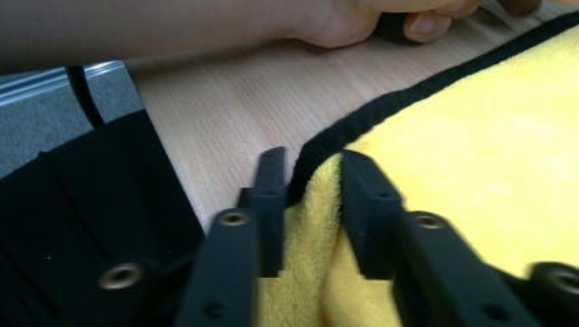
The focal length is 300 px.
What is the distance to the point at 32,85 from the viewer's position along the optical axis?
79.7cm

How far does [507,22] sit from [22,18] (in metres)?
0.237

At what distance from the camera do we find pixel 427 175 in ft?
0.342

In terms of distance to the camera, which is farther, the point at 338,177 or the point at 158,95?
the point at 158,95

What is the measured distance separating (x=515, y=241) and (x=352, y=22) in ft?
0.383

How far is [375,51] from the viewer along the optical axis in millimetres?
166

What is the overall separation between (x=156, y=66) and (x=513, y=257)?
0.172 meters

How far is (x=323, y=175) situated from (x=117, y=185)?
14.4cm

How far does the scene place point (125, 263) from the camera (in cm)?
5.8

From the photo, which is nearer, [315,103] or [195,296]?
[195,296]

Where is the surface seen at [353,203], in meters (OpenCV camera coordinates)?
(0.018, 0.011, 0.083)

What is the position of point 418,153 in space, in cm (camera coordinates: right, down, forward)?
(4.9, -0.4, 11.4)

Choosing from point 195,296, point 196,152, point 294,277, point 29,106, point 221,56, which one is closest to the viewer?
point 195,296

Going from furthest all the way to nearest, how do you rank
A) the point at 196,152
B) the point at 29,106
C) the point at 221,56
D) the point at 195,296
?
the point at 29,106
the point at 221,56
the point at 196,152
the point at 195,296

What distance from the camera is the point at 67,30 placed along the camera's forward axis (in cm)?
11.0

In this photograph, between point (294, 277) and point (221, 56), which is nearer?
point (294, 277)

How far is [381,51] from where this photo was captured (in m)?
0.166

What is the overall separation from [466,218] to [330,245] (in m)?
0.047

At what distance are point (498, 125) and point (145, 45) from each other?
16.2 cm

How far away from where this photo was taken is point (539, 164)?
0.112 metres

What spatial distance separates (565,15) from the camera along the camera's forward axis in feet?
0.583

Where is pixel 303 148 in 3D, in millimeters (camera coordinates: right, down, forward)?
(5, -5, 106)

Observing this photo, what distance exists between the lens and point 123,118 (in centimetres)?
21.8
